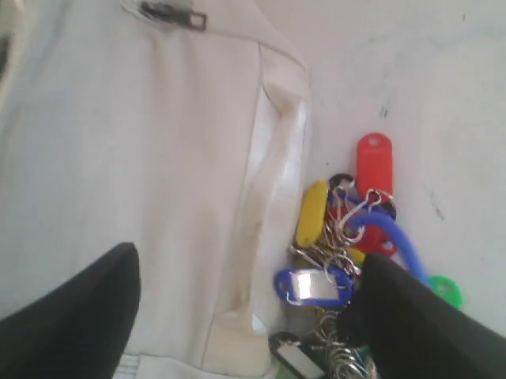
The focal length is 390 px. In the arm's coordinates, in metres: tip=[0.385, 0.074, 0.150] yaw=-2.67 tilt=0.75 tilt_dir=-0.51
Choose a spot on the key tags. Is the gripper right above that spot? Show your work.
Key tags: pixel (340, 237)
Spot straight below the gripper: (334, 275)
Gap right in the image ≈ 0.002 m
Gap up in the image ≈ 0.021 m
Image right, in the arm's axes = (cos(yaw), sin(yaw)) = (cos(-2.67), sin(-2.67)) = (-0.891, -0.454)
Image up, in the arm's axes = (-sin(yaw), cos(yaw)) = (0.454, -0.891)
Move = gap right × image right + gap up × image up = 0.002 × (-0.891, -0.454) + 0.021 × (0.454, -0.891) = (0.008, -0.020) m
Target = tip + move = (0.385, 0.074) + (0.008, -0.020) = (0.393, 0.054) m
Length of the move = √(0.008² + (-0.020)²) = 0.022 m
Lined up (within 0.02 m)? 0.022 ≥ 0.02, so no
